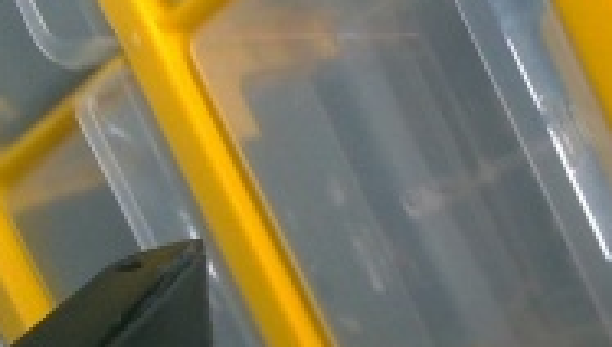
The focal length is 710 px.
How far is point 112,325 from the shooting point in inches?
3.02

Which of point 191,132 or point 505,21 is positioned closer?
point 505,21

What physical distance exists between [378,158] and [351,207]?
0.52 inches

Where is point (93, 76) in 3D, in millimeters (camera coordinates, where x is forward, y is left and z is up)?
(189, 51, 23)

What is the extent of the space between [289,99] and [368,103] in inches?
0.78

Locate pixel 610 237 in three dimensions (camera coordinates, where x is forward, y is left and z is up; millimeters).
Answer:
(117, -53, -11)

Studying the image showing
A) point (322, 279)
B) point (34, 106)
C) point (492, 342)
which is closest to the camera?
point (492, 342)

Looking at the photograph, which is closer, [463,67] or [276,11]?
[463,67]

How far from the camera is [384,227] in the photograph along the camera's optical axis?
15.3 cm

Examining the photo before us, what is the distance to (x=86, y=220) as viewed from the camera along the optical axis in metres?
0.211

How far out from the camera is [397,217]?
0.496ft

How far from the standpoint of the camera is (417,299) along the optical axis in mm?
151

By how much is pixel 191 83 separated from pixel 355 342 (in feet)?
0.233

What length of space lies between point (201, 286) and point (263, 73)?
80 millimetres

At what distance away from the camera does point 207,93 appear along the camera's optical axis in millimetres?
174

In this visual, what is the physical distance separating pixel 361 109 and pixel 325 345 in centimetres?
5.7

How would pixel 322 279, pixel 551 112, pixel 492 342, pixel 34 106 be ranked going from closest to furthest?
pixel 551 112, pixel 492 342, pixel 322 279, pixel 34 106

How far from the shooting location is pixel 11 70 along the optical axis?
0.212 meters

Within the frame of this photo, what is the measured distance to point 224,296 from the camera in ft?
0.579

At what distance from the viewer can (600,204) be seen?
0.117 meters

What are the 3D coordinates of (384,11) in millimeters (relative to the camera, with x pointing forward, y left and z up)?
(144, -16, 32)

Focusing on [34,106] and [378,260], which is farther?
[34,106]

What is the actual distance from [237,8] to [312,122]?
0.030 meters
